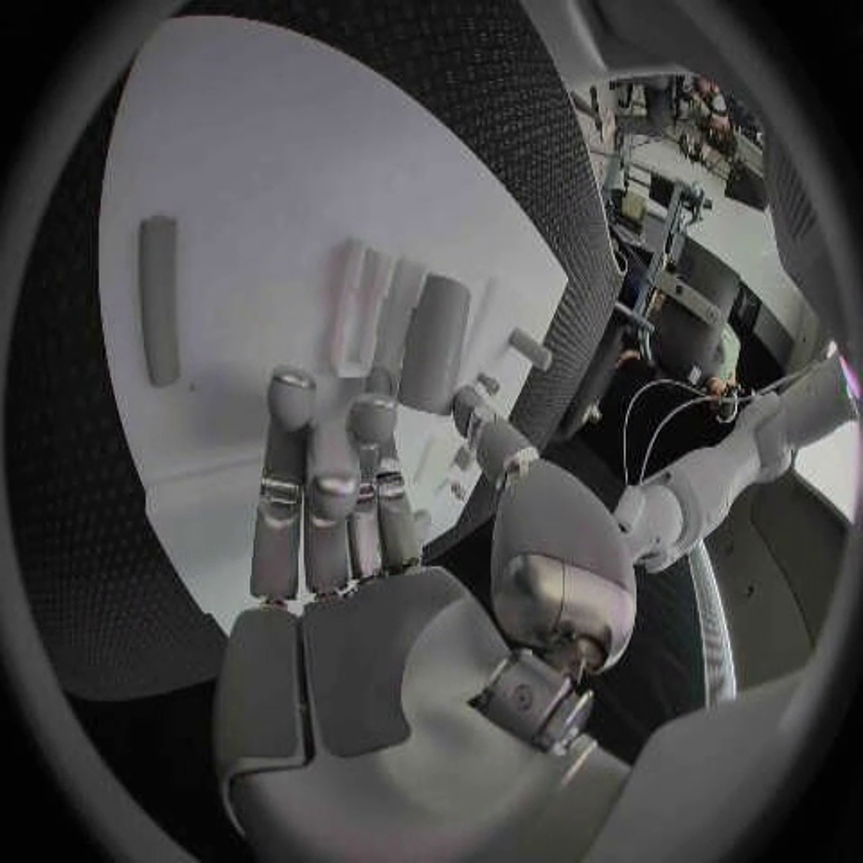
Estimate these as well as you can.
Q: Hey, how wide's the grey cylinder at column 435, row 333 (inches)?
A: 1.2 inches.
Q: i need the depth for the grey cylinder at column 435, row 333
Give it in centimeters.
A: 12.2 centimeters.
